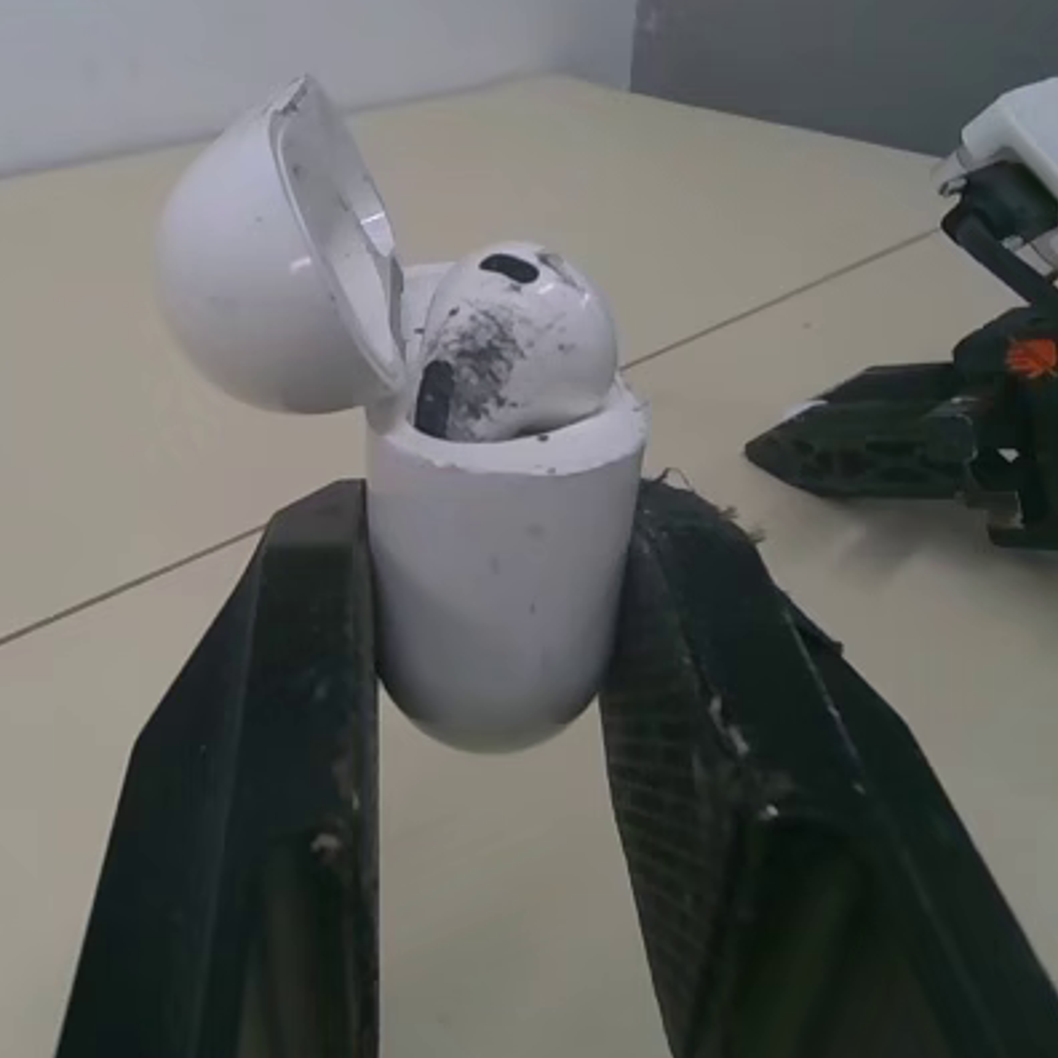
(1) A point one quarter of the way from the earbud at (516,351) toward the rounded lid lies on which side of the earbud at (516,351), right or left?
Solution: Left
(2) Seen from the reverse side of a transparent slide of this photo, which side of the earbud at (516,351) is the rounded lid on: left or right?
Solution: Right
